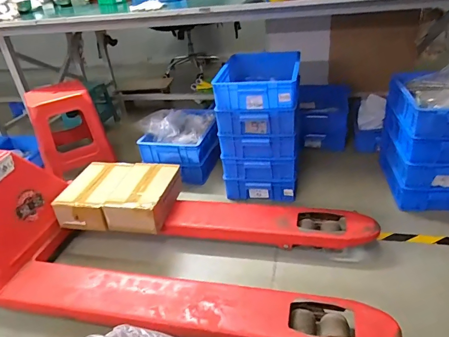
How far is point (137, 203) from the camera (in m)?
1.295
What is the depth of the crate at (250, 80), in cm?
142.2
